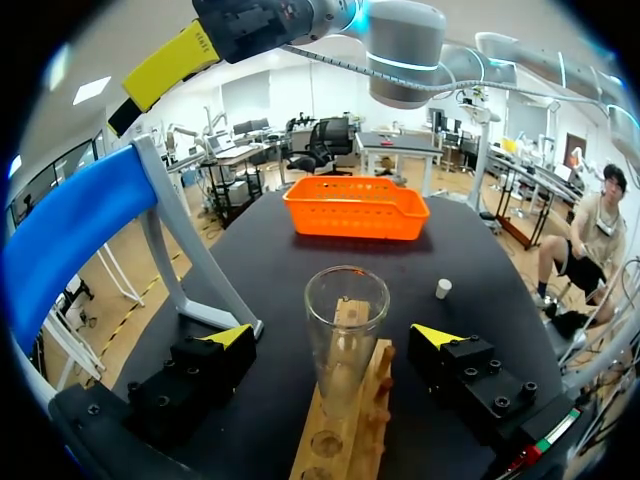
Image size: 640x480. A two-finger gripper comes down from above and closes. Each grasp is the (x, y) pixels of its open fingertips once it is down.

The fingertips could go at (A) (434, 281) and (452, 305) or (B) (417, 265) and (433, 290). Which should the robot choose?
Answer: A

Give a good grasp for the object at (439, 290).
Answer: [[429, 287], [453, 298]]

